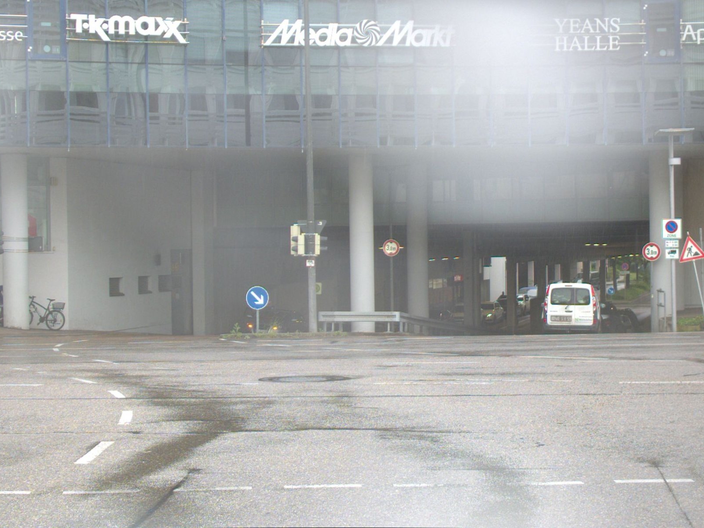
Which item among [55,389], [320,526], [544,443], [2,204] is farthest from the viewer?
[2,204]

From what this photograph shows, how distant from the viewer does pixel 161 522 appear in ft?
27.8

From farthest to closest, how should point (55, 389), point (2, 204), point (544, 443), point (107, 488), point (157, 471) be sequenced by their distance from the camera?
point (2, 204)
point (55, 389)
point (544, 443)
point (157, 471)
point (107, 488)

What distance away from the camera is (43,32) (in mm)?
44283

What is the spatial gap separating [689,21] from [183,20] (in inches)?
620

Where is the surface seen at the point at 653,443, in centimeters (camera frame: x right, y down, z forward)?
(240, 143, 1209)

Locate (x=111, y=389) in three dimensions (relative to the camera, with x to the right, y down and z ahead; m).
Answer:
(-2.98, 1.55, 18.66)

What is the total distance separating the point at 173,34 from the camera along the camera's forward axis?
4535 cm

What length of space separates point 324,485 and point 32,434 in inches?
162

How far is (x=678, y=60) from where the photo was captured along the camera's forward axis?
47.5 metres

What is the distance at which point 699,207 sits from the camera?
182 feet

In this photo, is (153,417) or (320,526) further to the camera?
(153,417)

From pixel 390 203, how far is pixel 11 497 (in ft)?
163

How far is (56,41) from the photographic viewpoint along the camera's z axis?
145 feet

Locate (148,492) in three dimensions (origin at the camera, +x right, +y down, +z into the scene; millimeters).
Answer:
(-1312, 1467, 9719)

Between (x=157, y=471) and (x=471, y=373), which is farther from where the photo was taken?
(x=471, y=373)

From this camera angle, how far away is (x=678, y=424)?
13466 millimetres

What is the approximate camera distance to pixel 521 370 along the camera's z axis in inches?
823

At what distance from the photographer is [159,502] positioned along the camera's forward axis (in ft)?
30.2

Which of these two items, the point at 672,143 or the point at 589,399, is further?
the point at 672,143

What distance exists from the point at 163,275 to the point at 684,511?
48.4m

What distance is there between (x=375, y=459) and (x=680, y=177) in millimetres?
40898

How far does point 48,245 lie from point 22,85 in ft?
19.4
